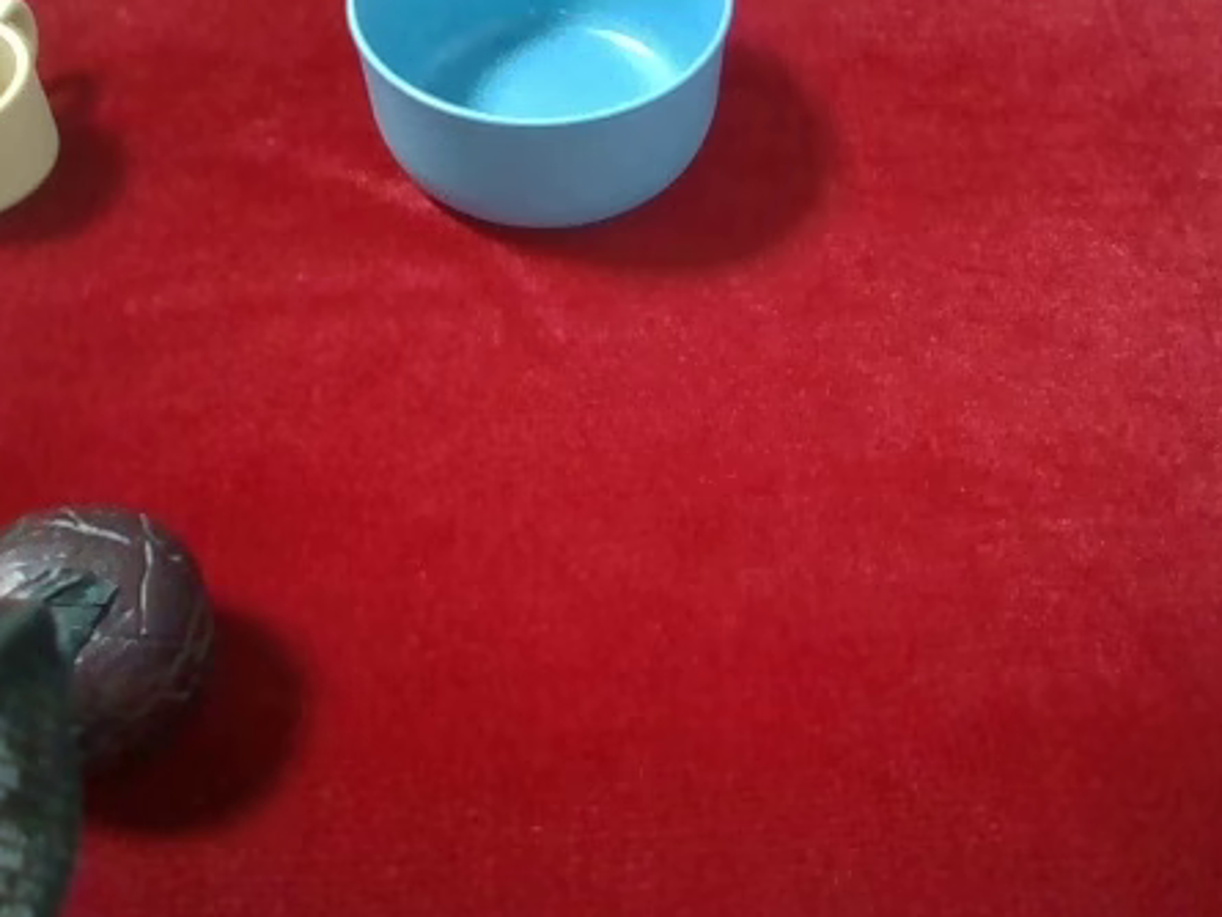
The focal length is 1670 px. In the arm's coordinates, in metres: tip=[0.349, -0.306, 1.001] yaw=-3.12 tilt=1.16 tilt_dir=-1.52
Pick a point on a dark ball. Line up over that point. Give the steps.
Dark ball: pixel (144, 654)
Spot straight below the gripper: below the image
Offset right in the image ≈ -0.037 m
Offset up in the image ≈ -0.001 m
Image right, in the arm's axes = (cos(yaw), sin(yaw)) = (cos(-3.12), sin(-3.12)) = (-1.000, -0.022)
Image up, in the arm's axes = (-sin(yaw), cos(yaw)) = (0.022, -1.000)
Move = offset right · image right + offset up · image up = -0.037 · (-1.000, -0.022) + (-0.001) · (0.022, -1.000) = (0.037, 0.002) m
Goal = tip + move = (0.349, -0.306) + (0.037, 0.002) = (0.386, -0.304) m
Length of the move = √(0.037² + 0.002²) = 0.037 m
Lined up to begin with (within 0.02 m)? 0.037 ≥ 0.02, so no
